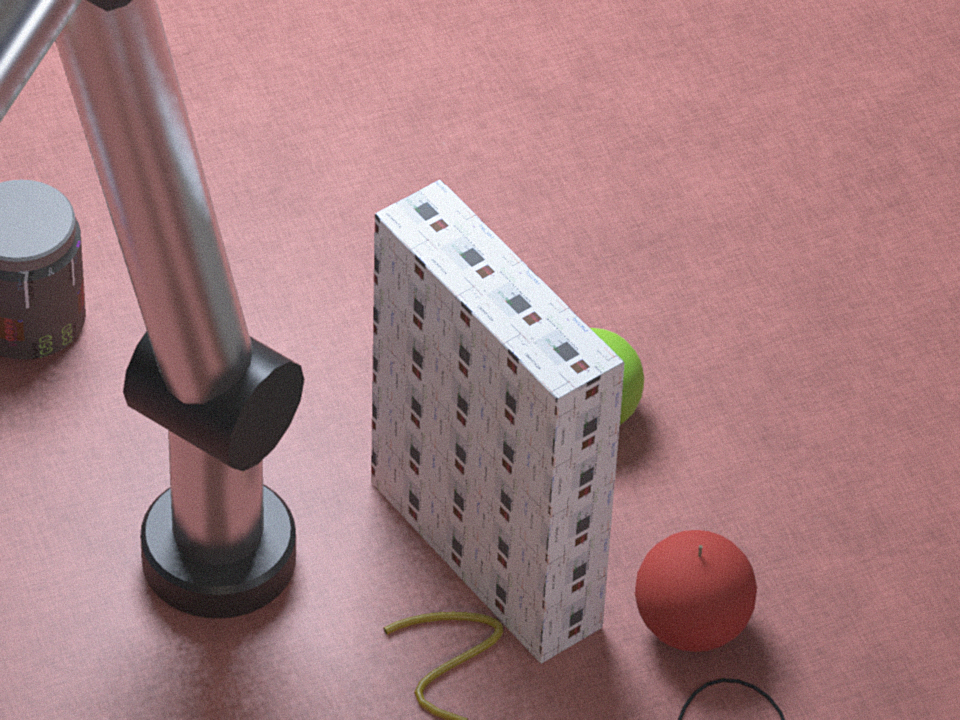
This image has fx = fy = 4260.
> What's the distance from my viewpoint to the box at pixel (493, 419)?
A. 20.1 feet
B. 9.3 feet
B
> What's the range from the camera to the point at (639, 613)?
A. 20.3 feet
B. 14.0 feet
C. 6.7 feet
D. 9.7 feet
D
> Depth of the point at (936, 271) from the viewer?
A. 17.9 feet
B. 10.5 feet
B
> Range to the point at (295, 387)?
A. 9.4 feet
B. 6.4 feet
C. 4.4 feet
A
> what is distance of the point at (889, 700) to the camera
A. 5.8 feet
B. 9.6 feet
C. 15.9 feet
B
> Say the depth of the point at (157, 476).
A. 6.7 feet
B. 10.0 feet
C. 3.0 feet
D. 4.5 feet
B
